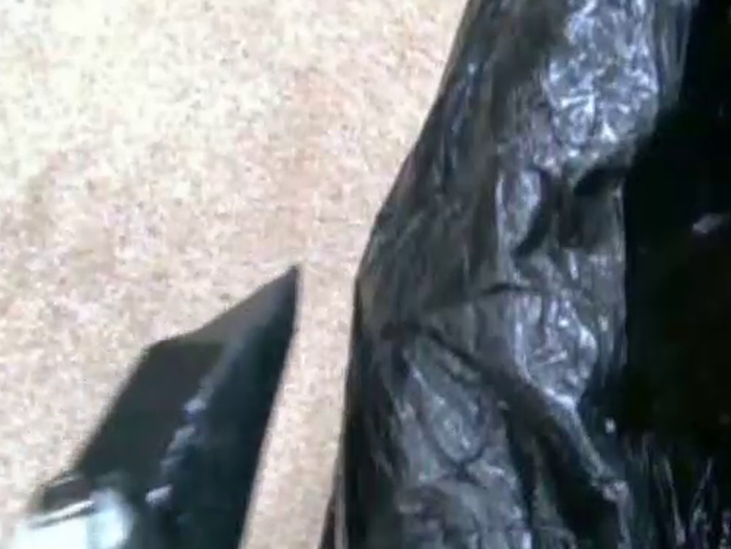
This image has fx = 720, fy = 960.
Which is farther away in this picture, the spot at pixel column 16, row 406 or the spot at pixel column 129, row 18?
the spot at pixel column 129, row 18
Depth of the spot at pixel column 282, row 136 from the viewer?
38.8 cm
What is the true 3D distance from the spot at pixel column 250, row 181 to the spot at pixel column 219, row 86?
4.5 cm
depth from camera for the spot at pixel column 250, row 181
38.0 cm
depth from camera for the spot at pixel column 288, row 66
40.1 cm
